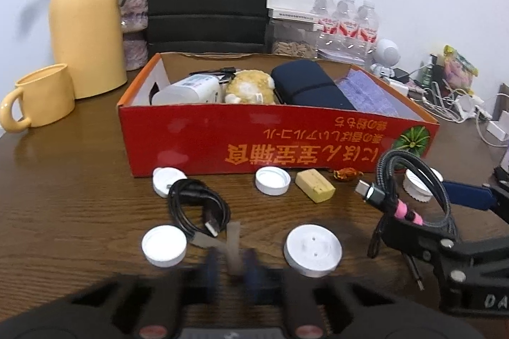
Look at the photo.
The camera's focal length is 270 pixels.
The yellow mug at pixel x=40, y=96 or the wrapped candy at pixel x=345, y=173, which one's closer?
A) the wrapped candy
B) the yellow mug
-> A
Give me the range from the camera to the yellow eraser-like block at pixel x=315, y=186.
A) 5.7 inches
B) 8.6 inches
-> B
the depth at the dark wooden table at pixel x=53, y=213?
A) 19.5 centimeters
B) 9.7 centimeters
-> A
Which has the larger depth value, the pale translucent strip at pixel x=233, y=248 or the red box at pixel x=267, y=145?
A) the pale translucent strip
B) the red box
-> B
